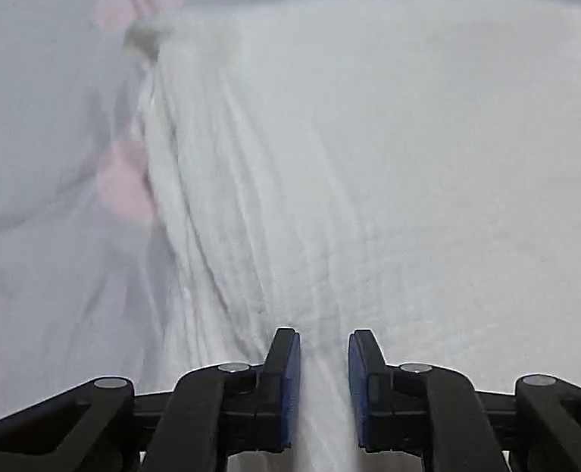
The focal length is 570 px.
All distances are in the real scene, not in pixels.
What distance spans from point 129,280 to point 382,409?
0.463 feet

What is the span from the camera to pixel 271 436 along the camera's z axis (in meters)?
0.093

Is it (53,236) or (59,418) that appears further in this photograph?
(53,236)

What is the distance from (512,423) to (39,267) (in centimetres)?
19.8

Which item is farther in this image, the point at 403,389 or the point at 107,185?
the point at 107,185

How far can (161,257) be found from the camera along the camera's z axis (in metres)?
0.220

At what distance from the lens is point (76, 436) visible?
76 mm

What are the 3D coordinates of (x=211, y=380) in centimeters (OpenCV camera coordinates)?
(-1.5, 2.6, 10.0)

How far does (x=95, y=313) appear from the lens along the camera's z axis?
0.676 feet

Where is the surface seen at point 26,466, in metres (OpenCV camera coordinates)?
(-0.036, 0.031, 0.066)

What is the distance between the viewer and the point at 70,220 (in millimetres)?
239

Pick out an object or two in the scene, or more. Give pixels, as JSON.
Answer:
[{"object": "white garment", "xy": [423, 160]}]

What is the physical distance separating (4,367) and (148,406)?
13.2 cm

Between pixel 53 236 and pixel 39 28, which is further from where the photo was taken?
pixel 39 28

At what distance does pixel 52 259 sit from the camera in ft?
0.739

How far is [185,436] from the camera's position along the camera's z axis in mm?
78

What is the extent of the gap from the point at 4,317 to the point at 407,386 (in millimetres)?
174

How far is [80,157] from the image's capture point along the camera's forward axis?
26.7 centimetres
